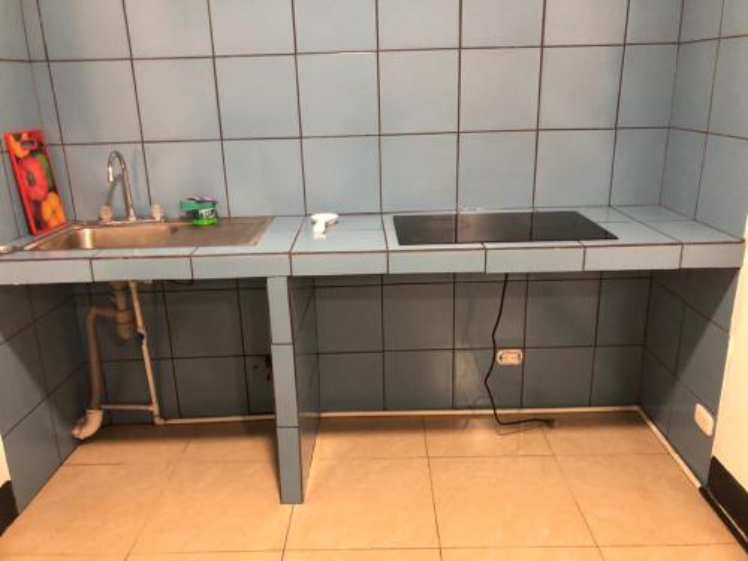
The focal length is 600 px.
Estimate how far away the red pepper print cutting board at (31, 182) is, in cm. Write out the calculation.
Edges: (21, 130), (49, 232)
Actual size ~ 34.4 cm
Size in the image = sqrt((49 - 21)**2 + (232 - 130)**2) = 106 px
Depth = focal length * actual size / size in the image = 600 * 34.4 / 106 = 194.7 cm
